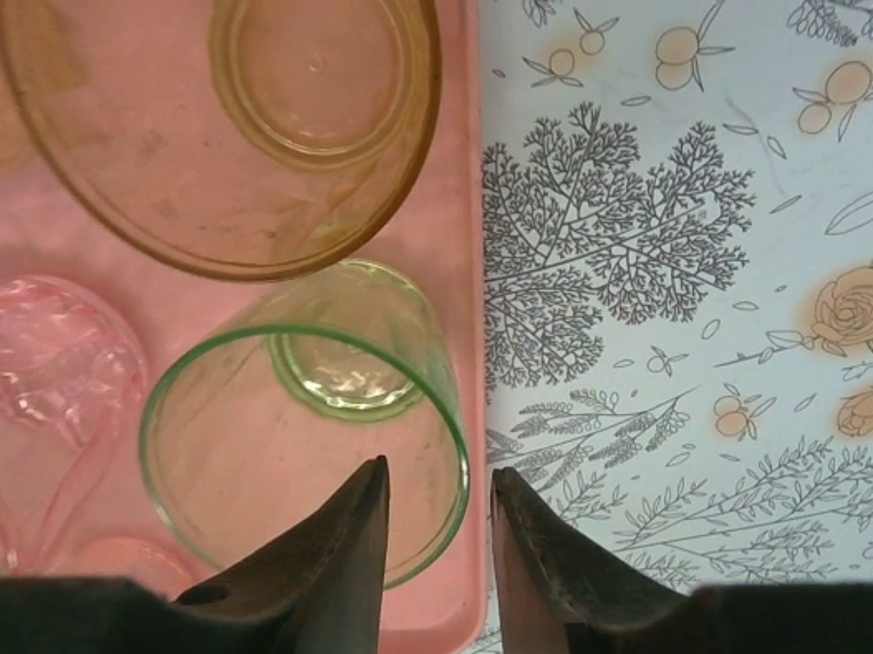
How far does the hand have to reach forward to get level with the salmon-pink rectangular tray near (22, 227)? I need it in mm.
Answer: Along the gripper's pointing direction, the salmon-pink rectangular tray near (22, 227) lies ahead of the fingertips by 86 millimetres.
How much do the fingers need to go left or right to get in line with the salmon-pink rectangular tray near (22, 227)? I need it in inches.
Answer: The left-right offset of the salmon-pink rectangular tray near (22, 227) with respect to the end effector is 5.1 inches to the left.
